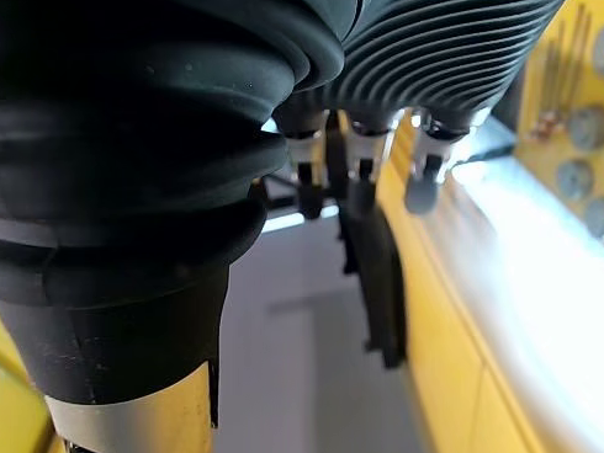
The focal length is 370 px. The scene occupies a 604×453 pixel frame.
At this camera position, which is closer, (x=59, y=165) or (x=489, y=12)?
(x=59, y=165)

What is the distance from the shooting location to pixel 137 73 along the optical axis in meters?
0.046

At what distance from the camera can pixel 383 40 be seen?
0.083 metres

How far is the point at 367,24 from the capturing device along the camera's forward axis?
77 mm

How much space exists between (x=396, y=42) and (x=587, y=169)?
766 mm

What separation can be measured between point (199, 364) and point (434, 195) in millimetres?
126

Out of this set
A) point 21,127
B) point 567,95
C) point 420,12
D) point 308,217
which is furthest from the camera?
point 567,95

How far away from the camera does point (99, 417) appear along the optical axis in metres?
0.059

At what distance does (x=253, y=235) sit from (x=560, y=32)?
2.943ft

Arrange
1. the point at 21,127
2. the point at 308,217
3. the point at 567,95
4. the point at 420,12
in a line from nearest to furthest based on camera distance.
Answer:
the point at 21,127
the point at 420,12
the point at 308,217
the point at 567,95

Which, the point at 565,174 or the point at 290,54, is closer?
the point at 290,54

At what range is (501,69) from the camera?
9.5cm

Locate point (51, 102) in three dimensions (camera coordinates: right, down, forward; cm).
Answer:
(-2.8, -1.4, 4.4)

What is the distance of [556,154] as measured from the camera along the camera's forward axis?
74.1cm

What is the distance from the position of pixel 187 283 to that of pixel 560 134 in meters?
0.874

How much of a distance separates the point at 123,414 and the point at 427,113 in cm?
11.5

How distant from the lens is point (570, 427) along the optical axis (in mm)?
167

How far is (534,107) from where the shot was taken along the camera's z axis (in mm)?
800

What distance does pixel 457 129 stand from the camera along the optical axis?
12.7 cm

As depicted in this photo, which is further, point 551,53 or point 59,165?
point 551,53

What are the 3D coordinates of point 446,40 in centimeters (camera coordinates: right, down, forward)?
(3.2, -4.1, 8.4)

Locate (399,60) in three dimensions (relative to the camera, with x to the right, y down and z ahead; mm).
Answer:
(23, -39, 90)
